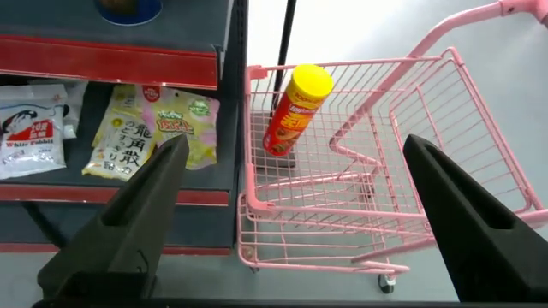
(1) How far into the scene is the spot at pixel [347, 38], counting from the camera? Answer in a sentence.
Solution: Measured from the camera, the spot at pixel [347, 38] is 1879 millimeters away.
(2) I want to know how far the spot at pixel [95, 194] is from the camera. Answer in a sentence.
Solution: The spot at pixel [95, 194] lies at roughly 650 millimeters from the camera.
(3) Tell me how far it is between the spot at pixel [95, 194] and the spot at pixel [77, 110]. Answer in a sentence.
Solution: The real-world distance between the spot at pixel [95, 194] and the spot at pixel [77, 110] is approximately 220 millimeters.
(4) Give the depth of the spot at pixel [461, 42] relative to the camera. Answer in a sentence.
Solution: The camera sees the spot at pixel [461, 42] at a depth of 2028 millimeters.
